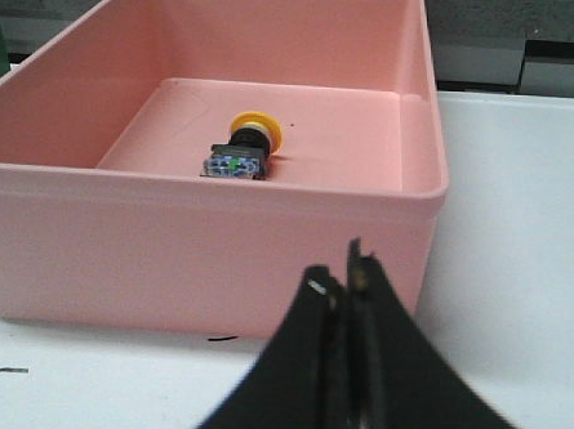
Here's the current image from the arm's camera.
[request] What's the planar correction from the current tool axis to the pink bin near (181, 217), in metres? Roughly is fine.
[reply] 0.07m left, 0.06m down.
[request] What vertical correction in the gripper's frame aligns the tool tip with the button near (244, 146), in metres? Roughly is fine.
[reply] 0.09m down.
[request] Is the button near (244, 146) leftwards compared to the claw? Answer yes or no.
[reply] Yes.
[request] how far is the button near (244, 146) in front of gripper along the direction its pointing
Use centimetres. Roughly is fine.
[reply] 31cm.
